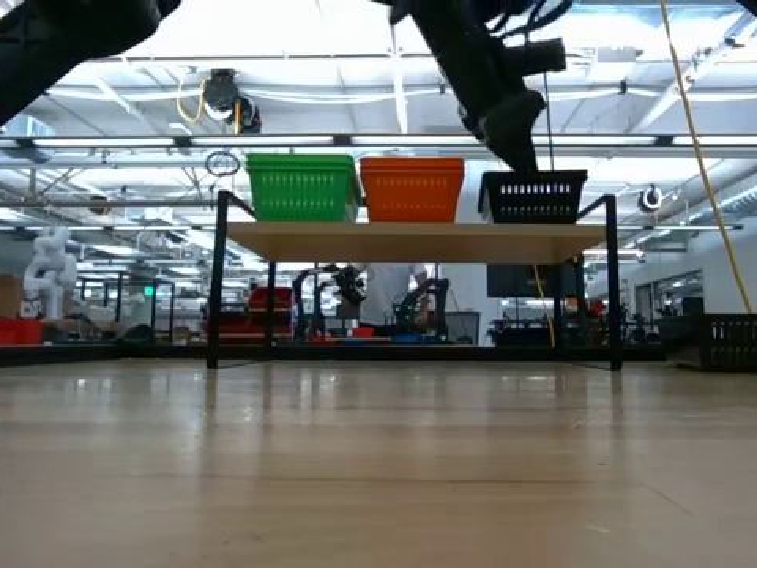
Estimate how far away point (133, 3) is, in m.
0.423
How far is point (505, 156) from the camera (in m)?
0.512
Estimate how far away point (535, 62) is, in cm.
48.7
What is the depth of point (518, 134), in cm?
50.7
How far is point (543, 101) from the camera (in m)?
0.437
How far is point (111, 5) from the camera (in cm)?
40.9
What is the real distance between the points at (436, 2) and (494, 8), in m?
0.071
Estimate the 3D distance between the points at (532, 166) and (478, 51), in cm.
12.3
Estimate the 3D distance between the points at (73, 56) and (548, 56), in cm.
41.4
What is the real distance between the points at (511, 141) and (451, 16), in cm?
12.6
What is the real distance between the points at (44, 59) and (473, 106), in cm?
36.1
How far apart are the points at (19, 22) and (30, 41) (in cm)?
1.7
